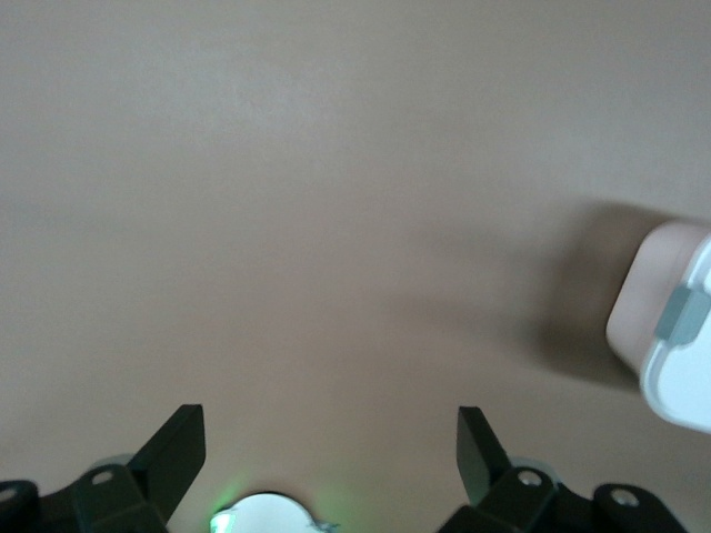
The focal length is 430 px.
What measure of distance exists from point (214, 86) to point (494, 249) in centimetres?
40.9

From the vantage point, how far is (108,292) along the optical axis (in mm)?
607

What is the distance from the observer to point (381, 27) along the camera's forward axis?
50.2 centimetres

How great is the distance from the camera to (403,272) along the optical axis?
57.5 cm

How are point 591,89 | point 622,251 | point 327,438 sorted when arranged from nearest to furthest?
point 591,89
point 622,251
point 327,438

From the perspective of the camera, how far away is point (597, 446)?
62.1 centimetres

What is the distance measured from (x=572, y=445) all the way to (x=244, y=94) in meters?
0.661

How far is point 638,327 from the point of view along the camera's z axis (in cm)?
52.2

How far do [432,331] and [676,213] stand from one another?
0.341 metres

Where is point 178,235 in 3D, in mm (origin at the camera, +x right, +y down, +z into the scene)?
(-244, -48, 580)

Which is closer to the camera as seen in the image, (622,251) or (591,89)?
(591,89)

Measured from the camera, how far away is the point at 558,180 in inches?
21.03

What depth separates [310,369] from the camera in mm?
617

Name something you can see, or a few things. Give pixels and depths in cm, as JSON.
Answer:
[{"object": "box", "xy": [678, 332], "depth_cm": 44.8}]

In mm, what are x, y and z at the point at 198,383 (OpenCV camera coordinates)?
(-237, 166, 633)

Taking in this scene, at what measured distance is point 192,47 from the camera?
0.519m

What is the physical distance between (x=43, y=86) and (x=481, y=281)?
616 mm

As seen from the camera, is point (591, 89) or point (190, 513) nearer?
point (591, 89)
